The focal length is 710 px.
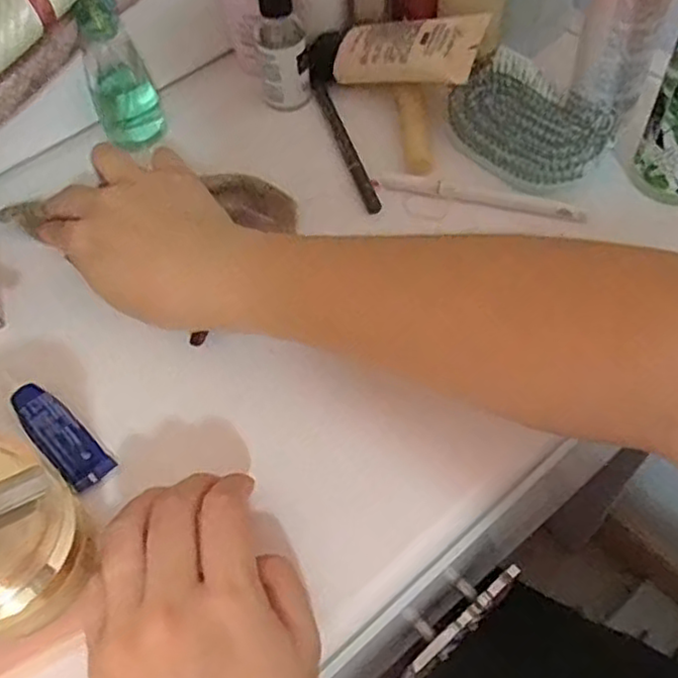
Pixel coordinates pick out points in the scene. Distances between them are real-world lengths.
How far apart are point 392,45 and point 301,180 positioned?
0.336 feet

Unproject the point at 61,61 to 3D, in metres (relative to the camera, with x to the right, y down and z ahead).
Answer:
(-0.166, -0.166, 0.421)

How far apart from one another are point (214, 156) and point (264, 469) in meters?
0.228

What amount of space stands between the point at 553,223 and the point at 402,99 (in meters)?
0.131

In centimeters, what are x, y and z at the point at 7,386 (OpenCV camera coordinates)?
(-17.4, 2.5, 37.2)

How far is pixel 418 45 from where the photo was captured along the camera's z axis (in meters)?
0.440

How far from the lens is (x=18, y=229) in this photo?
0.434m

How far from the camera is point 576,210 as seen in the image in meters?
0.412

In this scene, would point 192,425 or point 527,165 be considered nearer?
point 192,425

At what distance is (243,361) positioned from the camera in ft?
1.229

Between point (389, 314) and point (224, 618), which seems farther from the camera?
point (389, 314)

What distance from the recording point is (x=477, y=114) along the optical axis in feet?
1.464

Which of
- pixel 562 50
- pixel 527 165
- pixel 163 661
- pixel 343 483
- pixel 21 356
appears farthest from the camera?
pixel 562 50

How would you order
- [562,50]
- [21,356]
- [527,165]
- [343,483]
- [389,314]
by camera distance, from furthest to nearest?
[562,50] > [527,165] > [21,356] > [343,483] > [389,314]

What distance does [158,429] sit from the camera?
1.190 ft

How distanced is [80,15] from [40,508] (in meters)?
0.287

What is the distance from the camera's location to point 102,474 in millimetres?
348

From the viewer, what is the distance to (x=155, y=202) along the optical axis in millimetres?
367

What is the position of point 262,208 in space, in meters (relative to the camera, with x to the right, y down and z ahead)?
(-0.045, -0.077, 0.418)

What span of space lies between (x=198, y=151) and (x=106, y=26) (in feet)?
0.301

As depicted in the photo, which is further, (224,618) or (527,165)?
(527,165)

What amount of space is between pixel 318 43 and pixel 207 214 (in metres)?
0.205

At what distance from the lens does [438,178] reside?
1.428 ft
